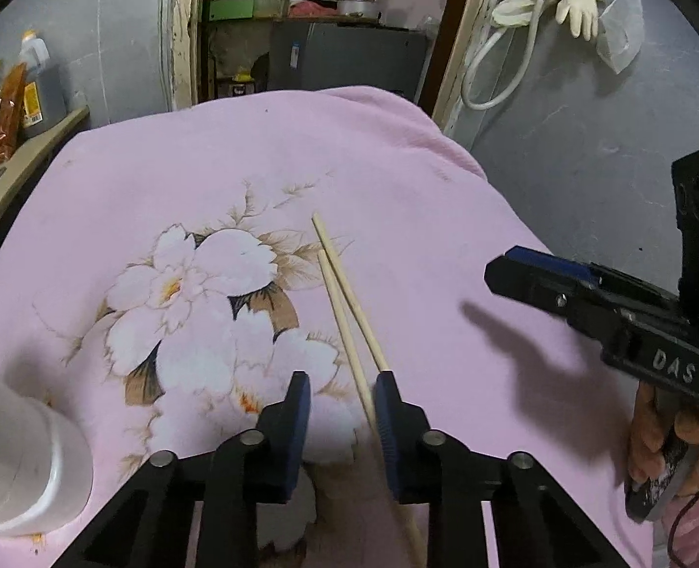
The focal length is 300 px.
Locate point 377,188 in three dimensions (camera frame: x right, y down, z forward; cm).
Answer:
(2.2, -7.5, 22.7)

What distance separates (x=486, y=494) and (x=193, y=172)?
26.0 cm

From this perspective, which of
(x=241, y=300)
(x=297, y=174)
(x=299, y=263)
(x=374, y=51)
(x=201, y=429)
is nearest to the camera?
(x=201, y=429)

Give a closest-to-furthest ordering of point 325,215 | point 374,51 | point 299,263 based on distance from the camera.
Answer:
point 299,263, point 325,215, point 374,51

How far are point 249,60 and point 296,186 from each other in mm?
1843

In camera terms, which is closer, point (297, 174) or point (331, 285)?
point (331, 285)

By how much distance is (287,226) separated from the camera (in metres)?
0.18

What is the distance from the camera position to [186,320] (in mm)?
128

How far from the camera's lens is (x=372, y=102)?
0.32m

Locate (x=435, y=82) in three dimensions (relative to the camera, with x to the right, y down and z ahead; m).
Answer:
(0.267, -0.620, 0.744)

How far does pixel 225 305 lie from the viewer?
138 mm

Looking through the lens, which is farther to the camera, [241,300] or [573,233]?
[573,233]

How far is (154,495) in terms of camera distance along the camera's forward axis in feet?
0.15

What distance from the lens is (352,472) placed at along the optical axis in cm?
10.1

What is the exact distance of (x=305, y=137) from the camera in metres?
0.26

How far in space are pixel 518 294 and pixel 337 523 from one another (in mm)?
123

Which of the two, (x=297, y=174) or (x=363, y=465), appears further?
(x=297, y=174)

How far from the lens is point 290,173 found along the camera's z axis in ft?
0.72

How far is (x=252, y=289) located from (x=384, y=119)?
254 mm

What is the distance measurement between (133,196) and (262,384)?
18.0cm

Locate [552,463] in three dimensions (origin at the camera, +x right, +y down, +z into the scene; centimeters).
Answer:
(10.8, 9.0, 10.9)

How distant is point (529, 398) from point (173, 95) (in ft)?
2.50

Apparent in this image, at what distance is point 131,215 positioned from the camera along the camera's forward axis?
0.17 metres
